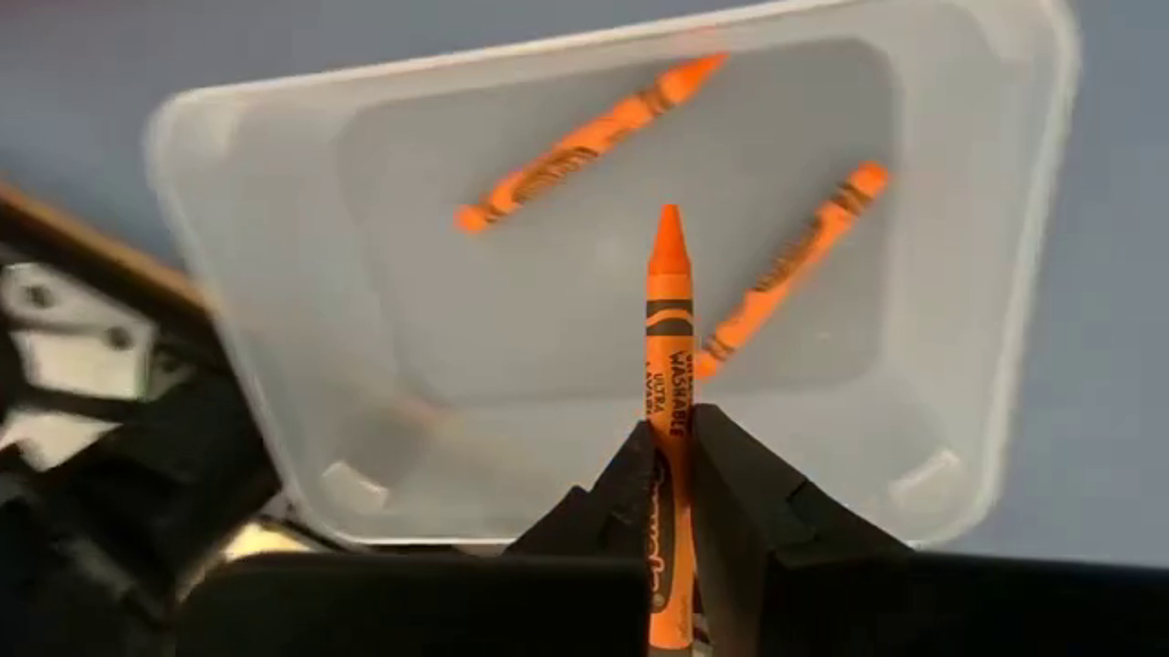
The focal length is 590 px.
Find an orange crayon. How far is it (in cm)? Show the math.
Location: (603, 134)
Edges: (458, 226), (724, 56)
Span in pixels = √((724 - 458)² + (226 - 56)²) = 316 px
Physical span ≈ 9.7 cm
Distance from the camera = focal length · physical span / span in pixels = 590 · 9.7 / 316 = 18.1 cm
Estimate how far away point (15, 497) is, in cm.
15.5
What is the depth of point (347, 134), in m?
0.189
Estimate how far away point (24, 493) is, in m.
0.155
